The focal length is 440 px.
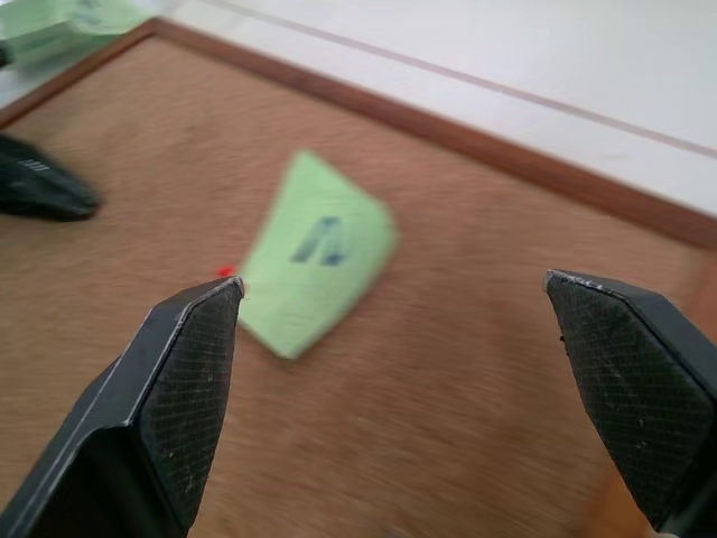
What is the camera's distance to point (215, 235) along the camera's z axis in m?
0.198

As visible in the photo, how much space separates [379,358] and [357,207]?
0.072 meters

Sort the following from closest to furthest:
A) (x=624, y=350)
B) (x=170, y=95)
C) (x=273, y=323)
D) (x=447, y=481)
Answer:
1. (x=624, y=350)
2. (x=447, y=481)
3. (x=273, y=323)
4. (x=170, y=95)

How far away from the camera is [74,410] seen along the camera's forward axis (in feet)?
0.189

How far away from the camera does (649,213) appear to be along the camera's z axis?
0.550 feet

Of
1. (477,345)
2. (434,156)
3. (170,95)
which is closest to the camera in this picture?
(477,345)

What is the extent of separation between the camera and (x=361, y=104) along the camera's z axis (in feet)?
0.767

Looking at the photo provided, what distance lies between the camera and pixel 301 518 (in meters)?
0.122

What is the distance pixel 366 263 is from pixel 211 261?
0.068 metres

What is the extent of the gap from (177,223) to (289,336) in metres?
0.089

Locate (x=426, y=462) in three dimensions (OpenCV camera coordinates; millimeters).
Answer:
(21, 54, 123)

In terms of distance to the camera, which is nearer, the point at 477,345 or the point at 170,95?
the point at 477,345

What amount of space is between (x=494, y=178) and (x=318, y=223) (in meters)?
0.079

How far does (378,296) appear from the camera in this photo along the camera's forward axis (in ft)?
0.537

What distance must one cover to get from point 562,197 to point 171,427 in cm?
17.0

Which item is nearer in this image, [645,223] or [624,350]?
[624,350]

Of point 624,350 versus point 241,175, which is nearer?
point 624,350

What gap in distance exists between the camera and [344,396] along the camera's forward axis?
0.141m

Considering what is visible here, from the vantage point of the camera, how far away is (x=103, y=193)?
228 mm

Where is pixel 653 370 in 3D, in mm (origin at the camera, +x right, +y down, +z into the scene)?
(46, 16, 67)

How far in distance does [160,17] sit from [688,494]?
392 millimetres

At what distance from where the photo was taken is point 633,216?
0.557 feet

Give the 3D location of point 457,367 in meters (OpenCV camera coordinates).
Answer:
(0.033, 0.031, 0.138)
